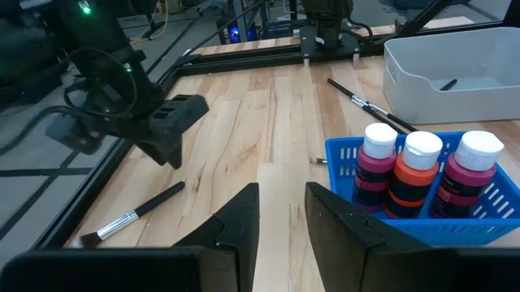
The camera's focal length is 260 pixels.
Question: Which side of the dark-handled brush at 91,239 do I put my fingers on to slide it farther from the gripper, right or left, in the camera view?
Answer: right

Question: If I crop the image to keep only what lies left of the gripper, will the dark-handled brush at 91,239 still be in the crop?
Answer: yes

